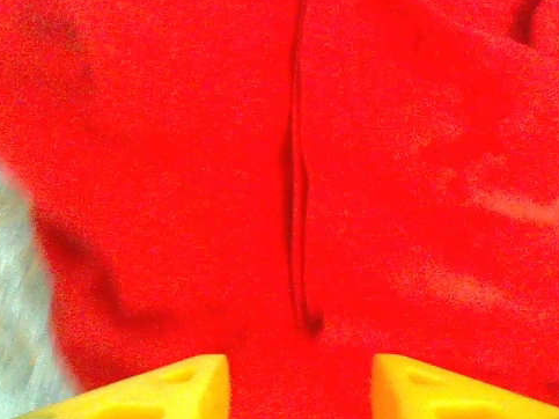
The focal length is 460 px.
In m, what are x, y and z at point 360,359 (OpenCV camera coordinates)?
(0.025, 0.046, 0.138)

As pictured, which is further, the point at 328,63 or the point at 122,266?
the point at 328,63

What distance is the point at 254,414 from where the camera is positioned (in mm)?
128

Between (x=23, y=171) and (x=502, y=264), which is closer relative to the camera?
(x=23, y=171)

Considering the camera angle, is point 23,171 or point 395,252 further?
point 395,252

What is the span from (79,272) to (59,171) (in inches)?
1.05

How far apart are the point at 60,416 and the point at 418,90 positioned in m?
0.141

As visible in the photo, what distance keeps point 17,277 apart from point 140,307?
0.032 m

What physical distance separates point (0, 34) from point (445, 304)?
150 millimetres

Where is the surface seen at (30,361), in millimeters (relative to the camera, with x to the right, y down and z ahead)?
(-63, 39, 116)

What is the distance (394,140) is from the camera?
0.493 ft

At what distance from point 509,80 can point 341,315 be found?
4.19 inches

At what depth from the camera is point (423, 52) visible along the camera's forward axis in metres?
0.160

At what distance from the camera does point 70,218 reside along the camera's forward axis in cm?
12.0

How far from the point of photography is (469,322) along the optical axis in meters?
0.145

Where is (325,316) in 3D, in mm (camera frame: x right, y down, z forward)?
(14, 32, 134)

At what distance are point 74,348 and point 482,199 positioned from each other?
13.2cm

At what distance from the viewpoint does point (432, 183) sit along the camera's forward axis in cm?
14.9

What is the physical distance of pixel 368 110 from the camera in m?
0.150

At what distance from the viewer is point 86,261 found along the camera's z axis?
11.9 centimetres

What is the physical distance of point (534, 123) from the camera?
0.164 m
